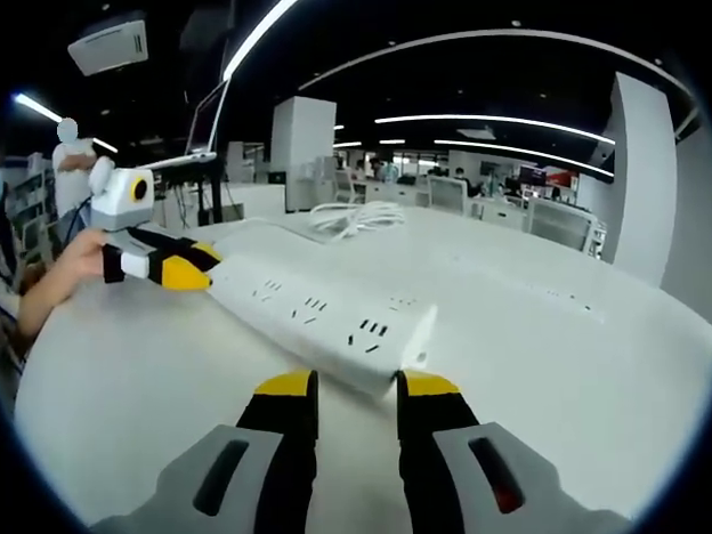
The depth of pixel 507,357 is 0.152 meters.
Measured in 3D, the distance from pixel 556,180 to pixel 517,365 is 5.452 meters.
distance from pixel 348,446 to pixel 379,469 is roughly 0.020 meters
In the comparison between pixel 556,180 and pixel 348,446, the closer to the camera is pixel 348,446.
